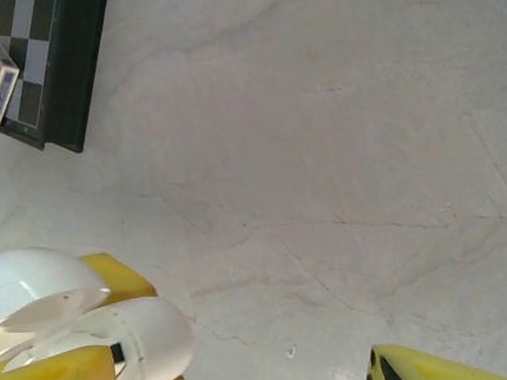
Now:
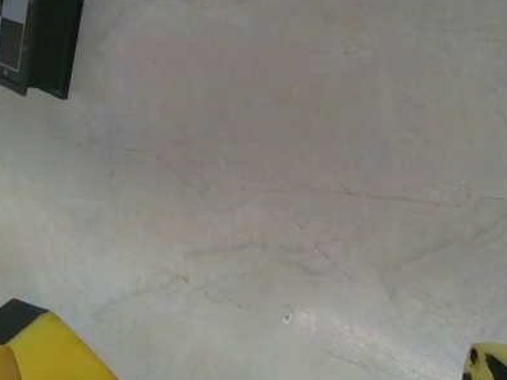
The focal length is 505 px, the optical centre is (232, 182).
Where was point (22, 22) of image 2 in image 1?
[40, 83]
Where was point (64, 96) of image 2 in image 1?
[79, 150]
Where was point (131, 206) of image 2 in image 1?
[141, 250]
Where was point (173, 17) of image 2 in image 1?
[176, 70]
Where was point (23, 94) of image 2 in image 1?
[41, 148]
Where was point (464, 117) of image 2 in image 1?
[443, 140]
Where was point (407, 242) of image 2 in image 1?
[400, 266]
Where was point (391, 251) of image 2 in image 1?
[385, 276]
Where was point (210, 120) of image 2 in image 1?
[211, 162]
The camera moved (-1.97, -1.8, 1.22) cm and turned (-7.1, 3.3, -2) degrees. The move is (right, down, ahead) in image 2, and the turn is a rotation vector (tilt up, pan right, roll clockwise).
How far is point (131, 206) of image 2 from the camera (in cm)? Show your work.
In image 1: (141, 250)
Lens distortion: small
Corrected for the turn = (141, 250) rotated by (7.1, -3.3, 2) degrees = (110, 184)
Shift in y = 184 - 206 = -22 px
Pixels from centre = 184 - 182 = 2 px
Depth = (focal length × move down - pixels from centre × move ahead) / shift = (505 × (-1.8) - 2 × 1.22) / (-22) = (-909 - 2.44) / (-22) = -911.44 / (-22) = 41.4 cm
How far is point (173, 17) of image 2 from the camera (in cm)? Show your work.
In image 1: (176, 70)
Lens distortion: small
Corrected for the turn = (176, 70) rotated by (7.1, -3.3, 2) degrees = (149, -2)
Shift in x = 149 - 173 = -24 px
Pixels from centre = 149 - 232 = -83 px
Depth = (focal length × move right - pixels from centre × move ahead) / shift = (505 × (-1.97) - (-83) × 1.22) / (-24) = (-994.85 - (-101.26)) / (-24) = -893.59 / (-24) = 37.2 cm
